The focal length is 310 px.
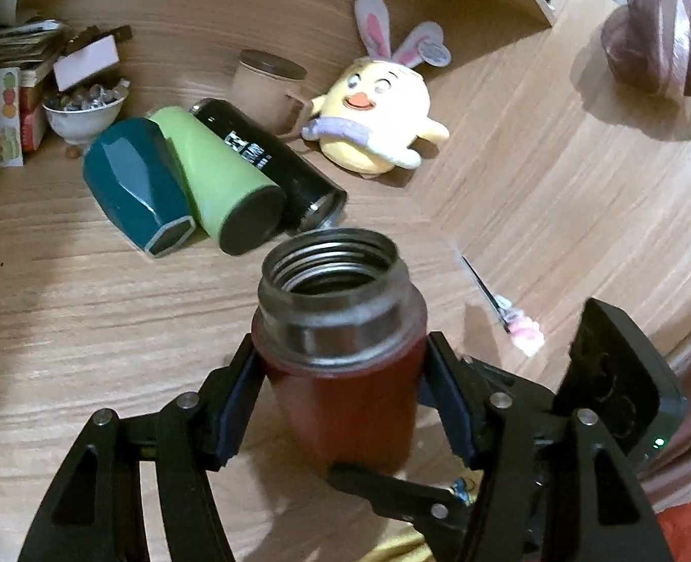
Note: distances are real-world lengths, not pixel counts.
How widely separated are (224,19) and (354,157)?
26.5 centimetres

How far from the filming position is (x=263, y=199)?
0.22 meters

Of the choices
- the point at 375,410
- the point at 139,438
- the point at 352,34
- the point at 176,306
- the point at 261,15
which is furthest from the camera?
the point at 352,34

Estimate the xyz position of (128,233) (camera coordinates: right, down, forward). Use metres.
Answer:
(-0.150, -0.030, 0.177)

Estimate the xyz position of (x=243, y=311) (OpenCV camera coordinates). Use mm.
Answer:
(-72, 22, 214)

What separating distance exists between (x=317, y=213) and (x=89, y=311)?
20.7 centimetres

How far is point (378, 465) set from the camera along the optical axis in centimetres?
12.2

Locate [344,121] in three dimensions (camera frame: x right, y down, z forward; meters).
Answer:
(-0.001, -0.198, 0.355)

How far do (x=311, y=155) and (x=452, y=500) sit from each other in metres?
0.44

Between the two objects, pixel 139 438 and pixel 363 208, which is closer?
pixel 139 438

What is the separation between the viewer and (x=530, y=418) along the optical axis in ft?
0.22

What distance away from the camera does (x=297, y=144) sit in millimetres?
440

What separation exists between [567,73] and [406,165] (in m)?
0.27

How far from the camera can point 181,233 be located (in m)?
0.20

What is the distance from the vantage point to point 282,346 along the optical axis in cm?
8.9

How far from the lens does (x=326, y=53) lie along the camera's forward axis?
38.4 cm

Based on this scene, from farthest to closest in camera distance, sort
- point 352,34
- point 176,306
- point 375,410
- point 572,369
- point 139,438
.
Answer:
point 352,34, point 176,306, point 572,369, point 375,410, point 139,438

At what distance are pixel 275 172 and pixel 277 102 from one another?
5.50 inches

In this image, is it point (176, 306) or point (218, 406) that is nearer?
point (218, 406)

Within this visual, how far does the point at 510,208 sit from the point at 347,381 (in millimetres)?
374

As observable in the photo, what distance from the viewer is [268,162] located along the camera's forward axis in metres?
0.26

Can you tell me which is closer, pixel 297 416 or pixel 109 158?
pixel 297 416

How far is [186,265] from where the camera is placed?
0.701ft
